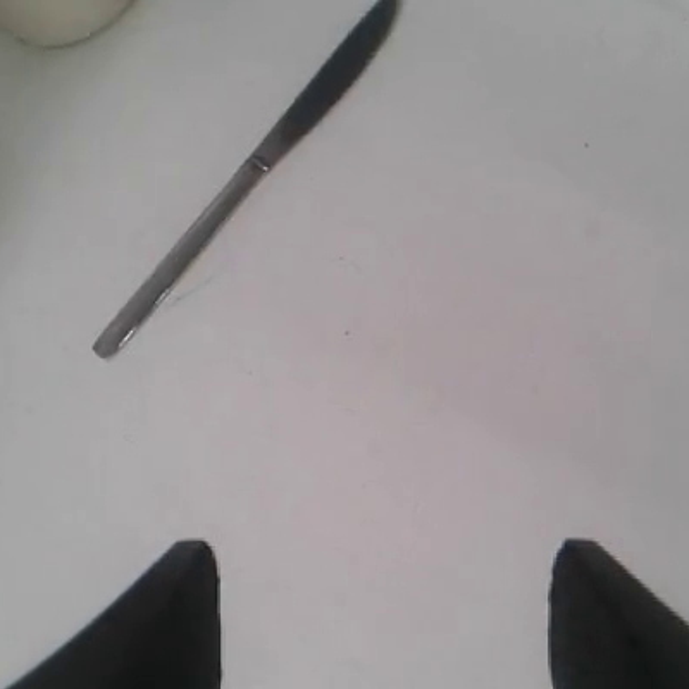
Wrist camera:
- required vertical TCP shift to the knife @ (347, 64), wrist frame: 2.7 inches up
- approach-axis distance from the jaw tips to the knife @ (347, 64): 12.3 inches
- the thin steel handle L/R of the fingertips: Left
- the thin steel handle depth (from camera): 15.0 inches
